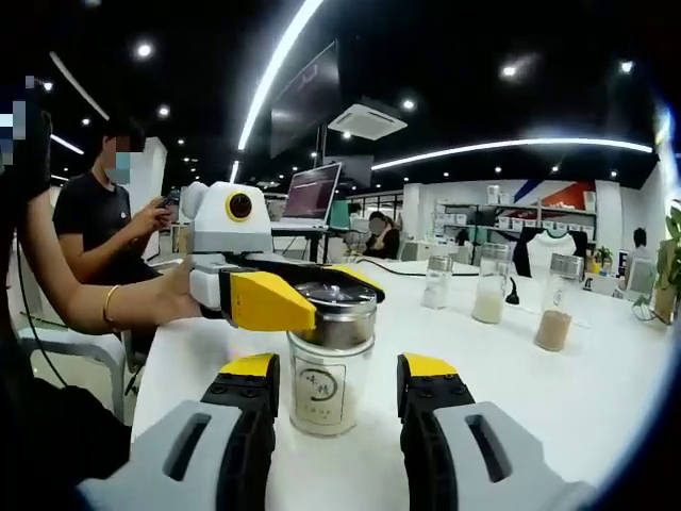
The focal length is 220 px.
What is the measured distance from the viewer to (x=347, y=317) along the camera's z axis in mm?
94

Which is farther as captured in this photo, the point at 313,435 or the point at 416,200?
the point at 416,200

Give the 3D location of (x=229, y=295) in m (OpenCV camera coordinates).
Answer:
(-0.057, 0.021, 0.106)

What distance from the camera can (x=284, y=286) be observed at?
0.095 m

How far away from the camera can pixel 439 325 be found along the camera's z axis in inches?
11.33

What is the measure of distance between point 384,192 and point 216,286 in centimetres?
614.9

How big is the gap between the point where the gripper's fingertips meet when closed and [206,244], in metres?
0.139

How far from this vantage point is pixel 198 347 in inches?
6.97

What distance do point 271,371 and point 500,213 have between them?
18.292ft

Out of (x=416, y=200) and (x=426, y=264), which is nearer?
(x=426, y=264)

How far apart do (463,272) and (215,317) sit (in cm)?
85.2

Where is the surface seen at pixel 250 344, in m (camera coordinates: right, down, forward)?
(-0.090, 0.091, 0.207)

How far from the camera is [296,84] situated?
0.781 m

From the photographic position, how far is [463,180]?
4.898 metres

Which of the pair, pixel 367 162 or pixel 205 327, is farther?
pixel 367 162

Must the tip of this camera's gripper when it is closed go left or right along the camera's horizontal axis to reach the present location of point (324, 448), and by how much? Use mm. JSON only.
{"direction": "left", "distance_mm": 19}

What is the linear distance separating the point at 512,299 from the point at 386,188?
5.901 m

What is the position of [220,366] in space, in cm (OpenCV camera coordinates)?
(-10.1, 9.6, 15.8)

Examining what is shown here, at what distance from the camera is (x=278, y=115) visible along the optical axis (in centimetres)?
94.7

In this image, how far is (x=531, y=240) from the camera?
85.9cm

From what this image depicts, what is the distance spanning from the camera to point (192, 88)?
6.850ft

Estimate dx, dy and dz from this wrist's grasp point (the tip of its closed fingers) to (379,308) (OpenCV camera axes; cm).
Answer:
(5.6, 3.0, 22.8)

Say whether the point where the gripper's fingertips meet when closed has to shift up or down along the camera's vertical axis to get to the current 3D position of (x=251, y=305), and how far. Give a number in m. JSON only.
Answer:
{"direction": "up", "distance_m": 0.034}

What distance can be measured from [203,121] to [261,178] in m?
2.582

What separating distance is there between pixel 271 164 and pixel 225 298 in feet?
19.416

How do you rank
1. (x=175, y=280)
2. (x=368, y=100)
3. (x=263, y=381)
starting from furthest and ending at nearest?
1. (x=368, y=100)
2. (x=175, y=280)
3. (x=263, y=381)

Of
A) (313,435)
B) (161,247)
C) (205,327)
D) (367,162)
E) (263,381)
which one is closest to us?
(263,381)
